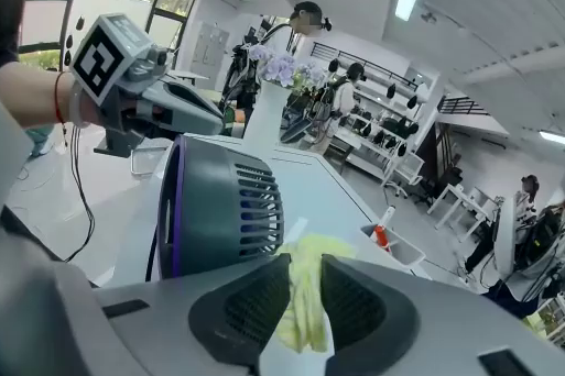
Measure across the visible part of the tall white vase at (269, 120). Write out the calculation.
True size ≈ 7.9 cm
Edges: (251, 115), (280, 124)
Size in pixels = √((280 - 251)² + (124 - 115)²) = 30 px
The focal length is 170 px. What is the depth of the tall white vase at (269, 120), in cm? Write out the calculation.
Depth = focal length × true size / size in pixels = 170 × 7.9 / 30 = 44.8 cm
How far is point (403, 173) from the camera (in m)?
2.987
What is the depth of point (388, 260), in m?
0.240
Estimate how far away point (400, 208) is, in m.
2.725
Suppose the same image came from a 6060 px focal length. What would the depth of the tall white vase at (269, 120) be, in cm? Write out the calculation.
Depth = focal length × true size / size in pixels = 6060 × 7.9 / 30 = 1595.8 cm
